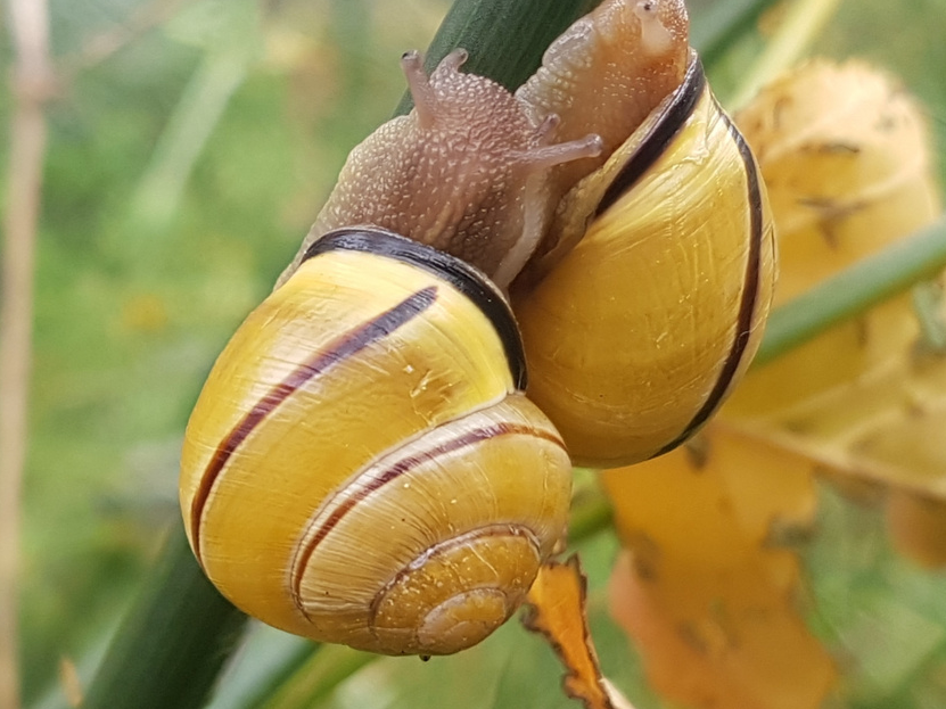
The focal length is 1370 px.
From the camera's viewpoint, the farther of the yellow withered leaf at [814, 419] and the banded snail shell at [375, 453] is the yellow withered leaf.
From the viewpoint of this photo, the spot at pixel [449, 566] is 62 millimeters away.
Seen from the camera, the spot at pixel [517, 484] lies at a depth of 62 millimeters.
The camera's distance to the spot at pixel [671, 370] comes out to 62 millimeters.
